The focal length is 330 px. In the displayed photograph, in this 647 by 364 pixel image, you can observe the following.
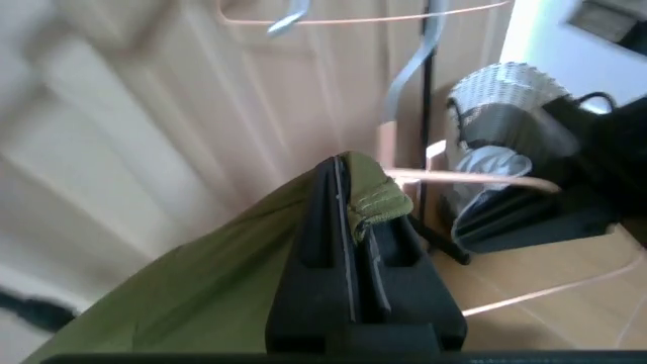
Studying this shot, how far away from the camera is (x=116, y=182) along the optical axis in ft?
1.907

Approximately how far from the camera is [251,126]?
65.7 cm

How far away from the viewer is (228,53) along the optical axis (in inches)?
22.66

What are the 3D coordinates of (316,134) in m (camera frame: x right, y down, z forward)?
(-0.009, -0.113, 0.847)

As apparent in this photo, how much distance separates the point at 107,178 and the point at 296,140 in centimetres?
41.2

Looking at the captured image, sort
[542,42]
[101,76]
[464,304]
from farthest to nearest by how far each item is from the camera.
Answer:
[542,42]
[464,304]
[101,76]

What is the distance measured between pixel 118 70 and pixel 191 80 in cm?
10.6

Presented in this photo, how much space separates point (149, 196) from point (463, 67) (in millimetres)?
1145

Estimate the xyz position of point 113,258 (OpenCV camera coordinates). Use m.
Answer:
(-0.402, 0.154, 0.640)

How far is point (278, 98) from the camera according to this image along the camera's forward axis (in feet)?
2.396

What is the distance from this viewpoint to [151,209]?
25.59 inches

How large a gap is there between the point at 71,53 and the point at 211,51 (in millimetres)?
192

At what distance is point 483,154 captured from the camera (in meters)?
0.809

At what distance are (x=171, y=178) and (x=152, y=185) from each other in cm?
3.2

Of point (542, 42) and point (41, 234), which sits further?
point (542, 42)

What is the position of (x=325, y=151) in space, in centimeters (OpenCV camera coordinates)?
(1.2, -7.8, 91.1)

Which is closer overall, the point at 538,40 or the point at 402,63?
the point at 402,63

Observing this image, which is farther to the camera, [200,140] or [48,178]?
[200,140]

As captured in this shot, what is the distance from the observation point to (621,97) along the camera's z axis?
1.244m

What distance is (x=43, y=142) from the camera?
48.4cm

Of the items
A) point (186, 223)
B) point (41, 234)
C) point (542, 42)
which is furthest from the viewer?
point (542, 42)

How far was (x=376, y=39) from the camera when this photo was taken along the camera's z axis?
824mm

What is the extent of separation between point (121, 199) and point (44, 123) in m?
0.182
